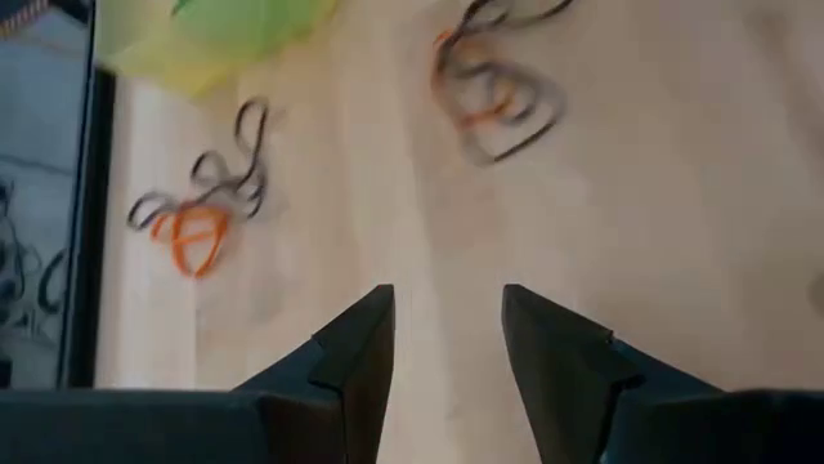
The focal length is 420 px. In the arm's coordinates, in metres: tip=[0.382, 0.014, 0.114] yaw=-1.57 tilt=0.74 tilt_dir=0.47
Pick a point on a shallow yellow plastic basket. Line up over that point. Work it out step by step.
Shallow yellow plastic basket: at (178, 43)
Going straight down, the gripper lands at: (524, 336)
Gap right in the image ≈ -0.222 m
Gap up in the image ≈ 0.211 m
Image right, in the arm's axes = (cos(yaw), sin(yaw)) = (cos(-1.57), sin(-1.57)) = (0.001, -1.000)
Image up, in the arm's axes = (-sin(yaw), cos(yaw)) = (1.000, 0.001)
Move = gap right × image right + gap up × image up = -0.222 × (0.001, -1.000) + 0.211 × (1.000, 0.001) = (0.211, 0.222) m
New position = tip + move = (0.382, 0.014) + (0.211, 0.222) = (0.593, 0.236) m
Length of the move = √(0.211² + 0.222²) = 0.306 m
Lined up before the move (within 0.02 m)? 0.306 ≥ 0.02, so no
